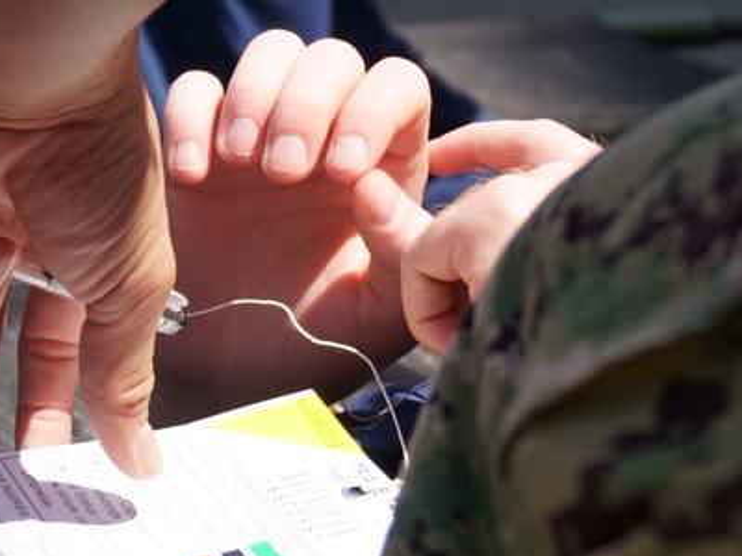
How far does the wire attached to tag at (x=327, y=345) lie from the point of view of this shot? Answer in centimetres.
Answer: About 87.2cm from the camera.
